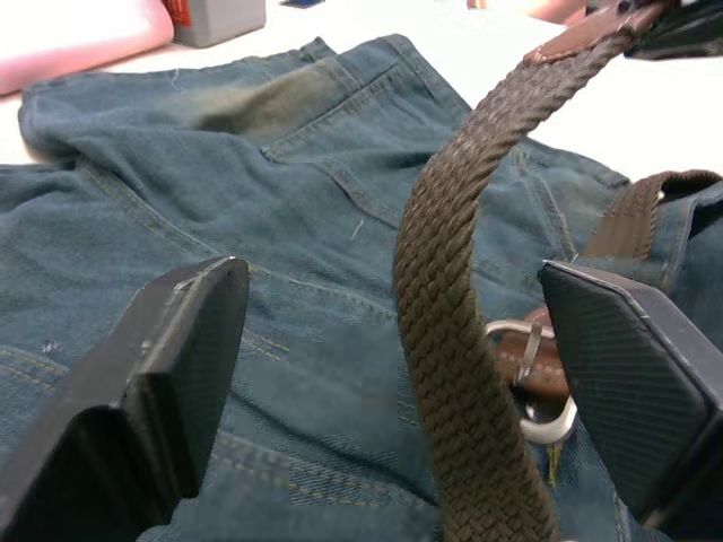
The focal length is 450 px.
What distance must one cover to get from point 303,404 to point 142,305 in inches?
4.42

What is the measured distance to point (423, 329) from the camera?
93 mm

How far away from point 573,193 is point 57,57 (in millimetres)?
430

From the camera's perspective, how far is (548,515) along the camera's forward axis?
0.309 ft

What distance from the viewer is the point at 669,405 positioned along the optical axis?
62mm

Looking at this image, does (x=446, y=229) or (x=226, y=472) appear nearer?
(x=446, y=229)

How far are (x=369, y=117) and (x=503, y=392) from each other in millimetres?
296

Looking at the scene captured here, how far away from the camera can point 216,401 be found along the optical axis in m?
0.077

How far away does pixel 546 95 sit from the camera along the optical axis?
0.095 meters

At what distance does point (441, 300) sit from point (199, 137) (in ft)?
0.829

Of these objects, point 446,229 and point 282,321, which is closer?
point 446,229

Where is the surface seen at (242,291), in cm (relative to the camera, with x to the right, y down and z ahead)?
(-2.5, 0.5, 9.7)

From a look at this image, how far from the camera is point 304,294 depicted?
8.38 inches

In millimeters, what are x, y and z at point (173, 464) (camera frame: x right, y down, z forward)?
(-27, 29, 64)

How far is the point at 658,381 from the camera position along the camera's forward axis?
0.064m

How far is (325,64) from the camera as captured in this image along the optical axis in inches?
14.51

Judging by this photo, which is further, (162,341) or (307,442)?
(307,442)
